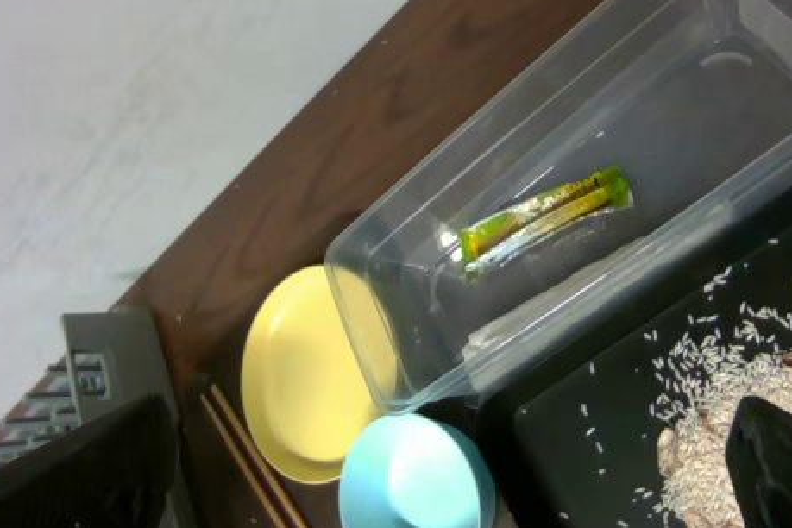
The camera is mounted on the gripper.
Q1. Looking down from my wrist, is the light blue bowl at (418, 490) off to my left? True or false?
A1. true

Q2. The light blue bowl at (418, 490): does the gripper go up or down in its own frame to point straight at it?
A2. down

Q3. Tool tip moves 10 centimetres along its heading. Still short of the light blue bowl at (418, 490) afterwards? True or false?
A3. true

